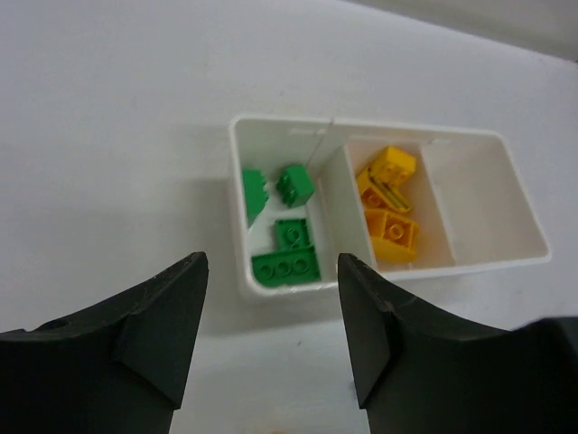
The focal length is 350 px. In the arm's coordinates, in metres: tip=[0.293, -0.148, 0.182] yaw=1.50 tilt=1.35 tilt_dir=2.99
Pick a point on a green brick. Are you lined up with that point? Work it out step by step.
Green brick: at (295, 187)
Where the gripper would land if lowered vertically: (222, 326)
Error right in the picture ≈ 0.054 m
Error up in the picture ≈ 0.123 m
Picture right, in the arm's axes = (cos(yaw), sin(yaw)) = (cos(1.50), sin(1.50)) = (0.071, 0.997)
Picture up, in the arm's axes = (-sin(yaw), cos(yaw)) = (-0.997, 0.071)
Move = error right * picture right + error up * picture up = 0.054 * (0.071, 0.997) + 0.123 * (-0.997, 0.071) = (-0.119, 0.063) m
Target = tip + move = (0.293, -0.148) + (-0.119, 0.063) = (0.174, -0.085) m
Distance to move = sqrt((-0.119)^2 + 0.063^2) = 0.135 m
Lined up (within 0.02 m)? 0.135 >= 0.02, so no
